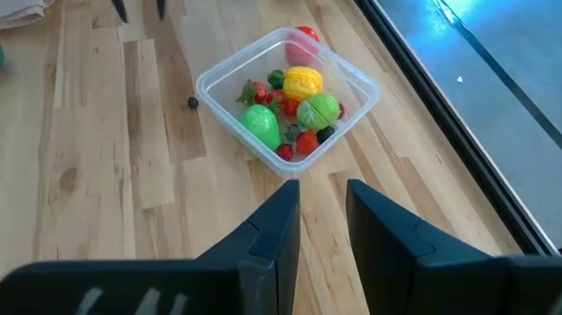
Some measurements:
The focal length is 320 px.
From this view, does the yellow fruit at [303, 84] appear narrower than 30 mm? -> no
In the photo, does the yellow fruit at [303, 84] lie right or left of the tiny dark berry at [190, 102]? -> right
